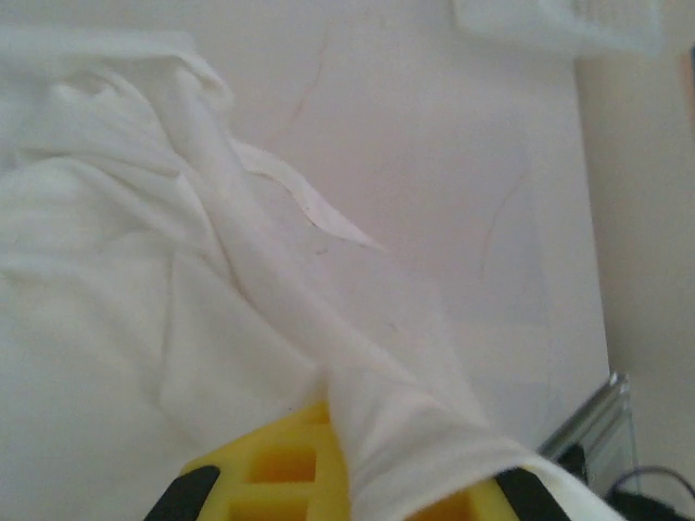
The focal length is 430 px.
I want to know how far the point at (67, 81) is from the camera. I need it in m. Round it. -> 0.22
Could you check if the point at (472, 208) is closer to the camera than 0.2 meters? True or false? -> false
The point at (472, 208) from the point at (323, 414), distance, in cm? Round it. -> 39
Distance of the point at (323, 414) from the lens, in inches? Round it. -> 3
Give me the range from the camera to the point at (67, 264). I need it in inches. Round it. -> 8
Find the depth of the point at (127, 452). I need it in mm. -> 223
